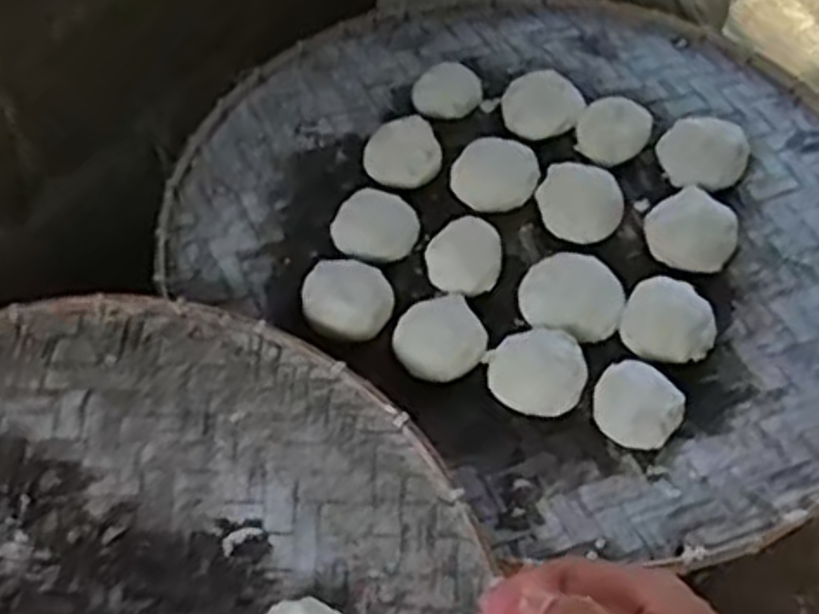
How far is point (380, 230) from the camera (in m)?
0.97
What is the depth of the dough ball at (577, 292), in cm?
92.9
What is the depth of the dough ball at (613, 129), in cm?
103.8
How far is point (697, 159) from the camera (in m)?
0.99
